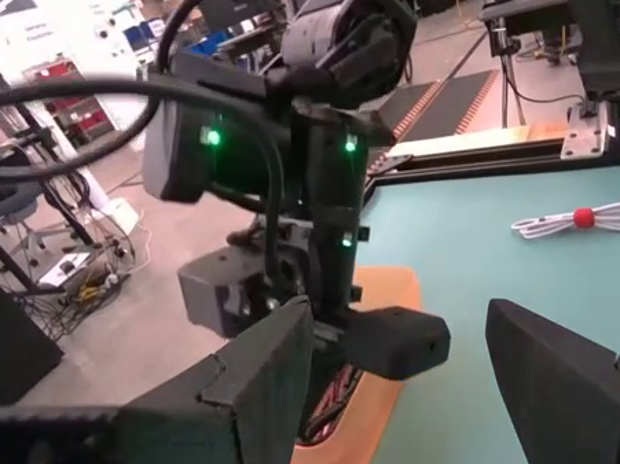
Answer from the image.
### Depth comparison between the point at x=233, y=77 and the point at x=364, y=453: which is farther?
the point at x=364, y=453

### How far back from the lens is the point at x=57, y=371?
239cm

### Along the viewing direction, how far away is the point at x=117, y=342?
239cm

